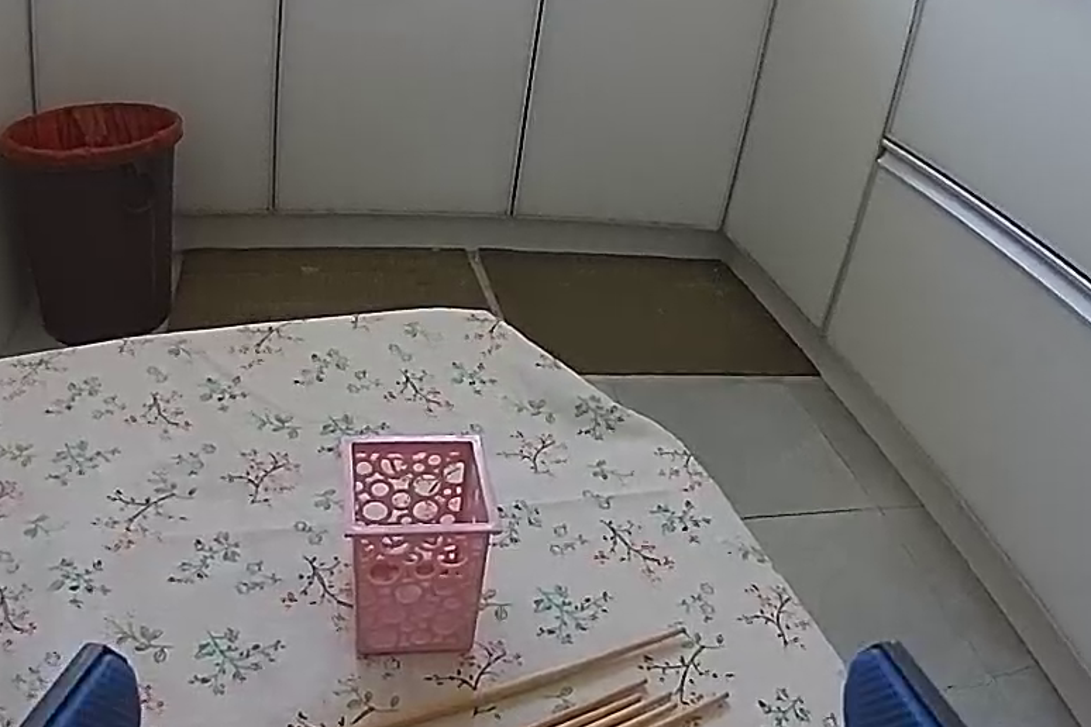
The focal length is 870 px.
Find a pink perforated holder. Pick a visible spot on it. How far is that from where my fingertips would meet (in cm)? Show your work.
Where the fingertips would meet: pixel (495, 642), depth ≈ 13.1 cm
Pink perforated holder: pixel (416, 545), depth ≈ 42.5 cm
Forward = object depth − fingertip depth = 42.5 − 13.1 = 29.4 cm
Right of the fingertips ≈ -3.9 cm
Down from the fingertips ≈ 2.9 cm
Distance = √(forward² + right² + down²) = √(29.4² + (-3.9)² + 2.9²) = 29.8 cm
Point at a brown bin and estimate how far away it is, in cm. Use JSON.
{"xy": [96, 226], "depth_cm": 103.9}
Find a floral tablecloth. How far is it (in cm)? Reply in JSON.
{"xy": [159, 479], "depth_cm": 56.0}
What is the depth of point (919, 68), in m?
0.96
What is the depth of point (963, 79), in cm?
88.6
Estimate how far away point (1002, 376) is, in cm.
86.9
